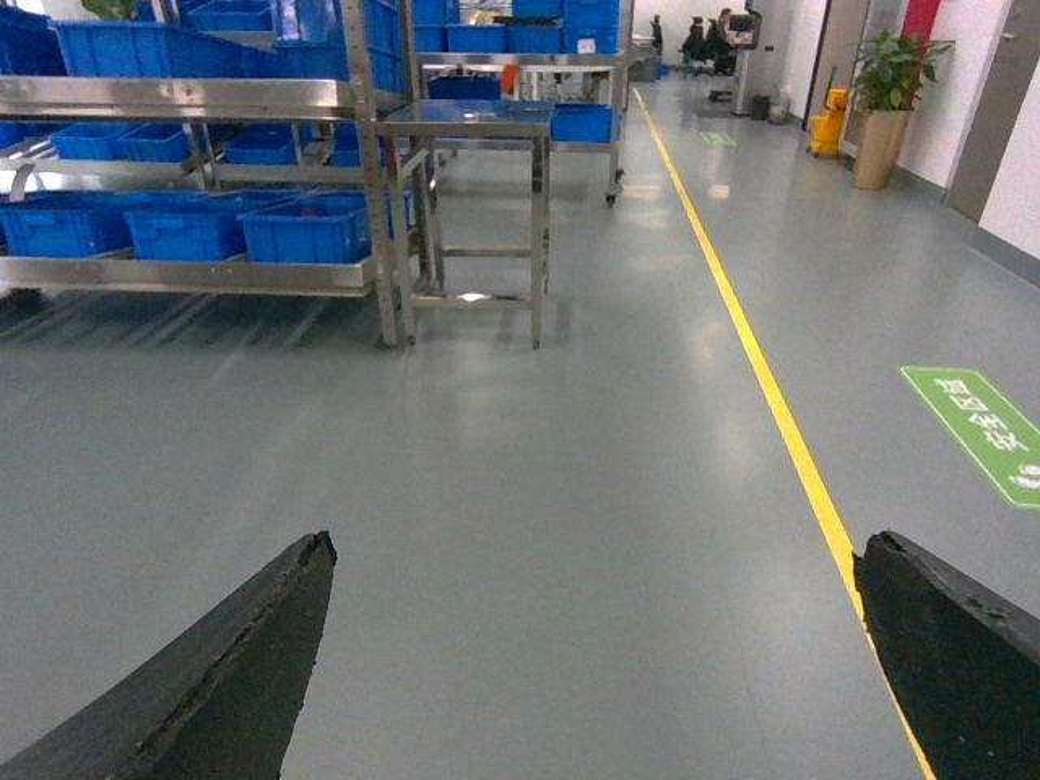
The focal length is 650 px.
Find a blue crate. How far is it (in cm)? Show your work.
Position in the image: (319, 228)
Edge pixels: (246, 229), (369, 229)
Apparent size = 369 − 246 = 123 px
True size ≈ 39.2 cm
Distance from the camera = focal length × true size ÷ apparent size = 650 × 39.2 ÷ 123 = 207.2 cm
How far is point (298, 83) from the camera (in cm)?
179.4
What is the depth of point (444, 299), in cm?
232.3
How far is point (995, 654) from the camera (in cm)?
7.5
